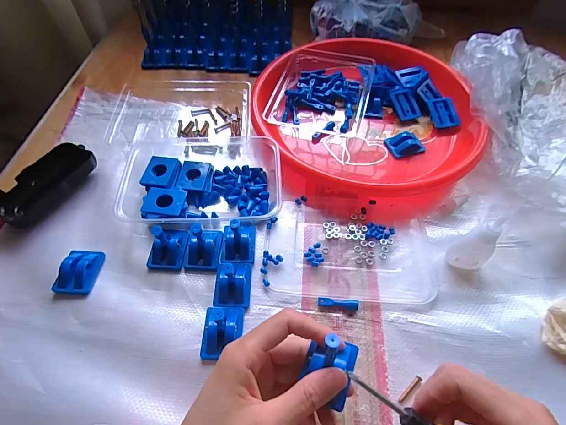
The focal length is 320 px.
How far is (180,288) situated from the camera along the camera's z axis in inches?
12.12

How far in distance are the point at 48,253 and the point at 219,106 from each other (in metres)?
0.28

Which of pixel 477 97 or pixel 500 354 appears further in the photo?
pixel 477 97

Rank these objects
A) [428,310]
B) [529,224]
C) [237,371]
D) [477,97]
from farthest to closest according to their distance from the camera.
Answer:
1. [477,97]
2. [529,224]
3. [428,310]
4. [237,371]

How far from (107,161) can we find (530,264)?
0.49 metres

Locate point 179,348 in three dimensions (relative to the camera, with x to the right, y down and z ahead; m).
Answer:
(-0.090, 0.118, 0.277)

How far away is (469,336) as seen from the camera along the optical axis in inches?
11.12

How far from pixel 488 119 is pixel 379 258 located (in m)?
0.23

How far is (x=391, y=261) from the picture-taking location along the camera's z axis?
1.068 feet

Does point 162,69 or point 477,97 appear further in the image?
point 162,69

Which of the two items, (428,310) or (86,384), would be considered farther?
(428,310)

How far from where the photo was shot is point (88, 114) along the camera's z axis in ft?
1.48

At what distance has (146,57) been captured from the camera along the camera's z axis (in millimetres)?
522

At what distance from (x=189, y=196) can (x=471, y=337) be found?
313mm

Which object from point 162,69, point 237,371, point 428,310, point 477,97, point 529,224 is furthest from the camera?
point 162,69

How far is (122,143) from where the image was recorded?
41.6 centimetres

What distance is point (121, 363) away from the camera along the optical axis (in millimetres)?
268

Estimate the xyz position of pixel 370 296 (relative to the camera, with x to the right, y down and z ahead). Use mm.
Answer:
(83, 80, 304)

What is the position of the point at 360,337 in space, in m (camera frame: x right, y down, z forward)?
(0.070, 0.111, 0.285)

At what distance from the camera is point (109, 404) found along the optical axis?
24.9cm

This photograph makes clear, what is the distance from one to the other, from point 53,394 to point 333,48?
539 mm

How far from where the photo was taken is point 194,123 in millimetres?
444

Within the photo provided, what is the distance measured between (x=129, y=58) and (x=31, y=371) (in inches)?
19.23
